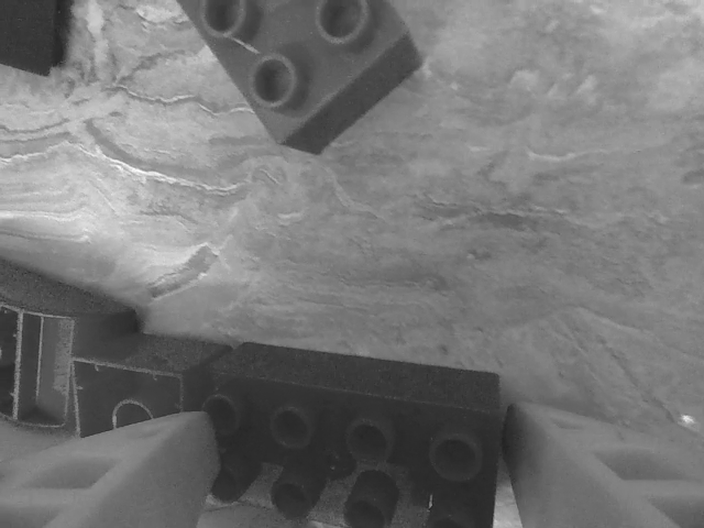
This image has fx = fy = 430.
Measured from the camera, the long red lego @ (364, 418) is 8.2 centimetres away.
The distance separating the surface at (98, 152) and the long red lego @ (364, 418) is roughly 10.1 centimetres.
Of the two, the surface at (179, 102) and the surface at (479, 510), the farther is the surface at (179, 102).
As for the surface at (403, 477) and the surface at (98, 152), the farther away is the surface at (98, 152).
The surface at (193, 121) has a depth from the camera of 10.8 centimetres.
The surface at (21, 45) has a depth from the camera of 10.4 centimetres.
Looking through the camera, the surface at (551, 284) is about 8.9 centimetres away.
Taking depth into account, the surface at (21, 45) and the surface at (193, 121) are 4.4 centimetres apart.
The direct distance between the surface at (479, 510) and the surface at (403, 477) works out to 1.6 centimetres.
